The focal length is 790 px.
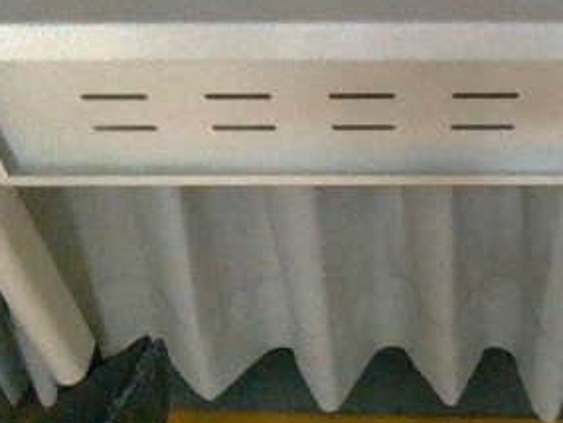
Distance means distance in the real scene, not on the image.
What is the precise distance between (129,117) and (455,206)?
275 millimetres

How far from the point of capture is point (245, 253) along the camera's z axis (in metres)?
0.770

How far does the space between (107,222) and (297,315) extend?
189 millimetres

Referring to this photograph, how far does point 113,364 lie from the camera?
95mm

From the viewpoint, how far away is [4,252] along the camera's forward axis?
641 millimetres

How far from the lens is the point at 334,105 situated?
0.588 m

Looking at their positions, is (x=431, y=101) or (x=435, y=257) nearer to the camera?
(x=431, y=101)

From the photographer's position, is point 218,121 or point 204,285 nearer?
point 218,121

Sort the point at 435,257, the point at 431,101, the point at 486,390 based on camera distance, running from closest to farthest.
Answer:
the point at 431,101 < the point at 435,257 < the point at 486,390

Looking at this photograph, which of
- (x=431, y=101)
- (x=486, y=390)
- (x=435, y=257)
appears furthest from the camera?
(x=486, y=390)

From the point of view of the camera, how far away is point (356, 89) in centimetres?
57.5

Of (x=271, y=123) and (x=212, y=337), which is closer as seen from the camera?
(x=271, y=123)

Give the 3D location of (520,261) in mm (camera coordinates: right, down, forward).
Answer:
(217, 46, 698)

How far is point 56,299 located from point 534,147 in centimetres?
42.0

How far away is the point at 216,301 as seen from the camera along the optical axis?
769 millimetres

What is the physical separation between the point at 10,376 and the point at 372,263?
1.195ft

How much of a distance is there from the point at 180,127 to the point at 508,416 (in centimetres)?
48.1

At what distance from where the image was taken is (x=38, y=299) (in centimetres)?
68.5

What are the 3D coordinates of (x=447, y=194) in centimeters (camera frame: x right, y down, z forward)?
(13.6, -1.4, 63.7)

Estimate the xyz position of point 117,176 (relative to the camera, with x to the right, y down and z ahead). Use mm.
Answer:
(-124, -27, 633)

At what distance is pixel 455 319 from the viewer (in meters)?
0.716

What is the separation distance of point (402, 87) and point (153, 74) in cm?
17.7

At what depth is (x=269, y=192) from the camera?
68.0 cm
